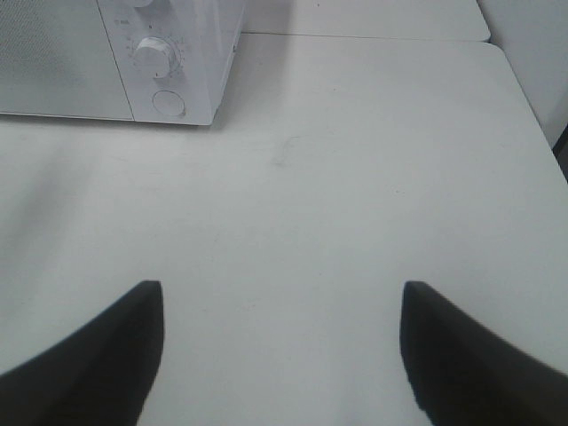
farthest of the spot at (390, 39) and the spot at (420, 155) - The spot at (390, 39).
camera proximity the spot at (460, 358) vs the bare table at (355, 194) - The spot at (460, 358).
the spot at (390, 39) distance from the bare table at (355, 194) - 332 millimeters.
the spot at (90, 138) z-depth - 531 millimeters.
measured distance the spot at (420, 155) to the spot at (248, 284) - 255 millimeters.
the spot at (365, 58) observed depth - 651 millimeters.
the spot at (419, 196) farther than the spot at (248, 284) by - 71 millimeters.
